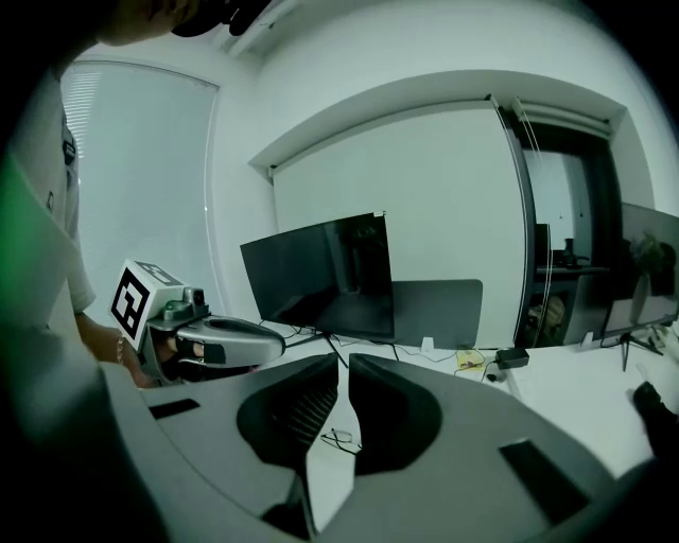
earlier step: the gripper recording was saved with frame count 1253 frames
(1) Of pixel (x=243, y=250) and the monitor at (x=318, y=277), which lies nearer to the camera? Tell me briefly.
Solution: The monitor at (x=318, y=277), it seems.
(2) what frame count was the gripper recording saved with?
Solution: it was saved with 1253 frames.
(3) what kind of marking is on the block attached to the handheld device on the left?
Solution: a black and white square tag pattern
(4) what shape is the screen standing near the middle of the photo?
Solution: rectangular
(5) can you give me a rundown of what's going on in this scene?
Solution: it's an office-like room with white walls, a white desk and dark screens, seen through a wide fisheye lens. a person stands on the left with a hand at a grey device that has a tagged block on it. the grey gripper's jaws are at the bottom, with a pair of glasses visible between them.
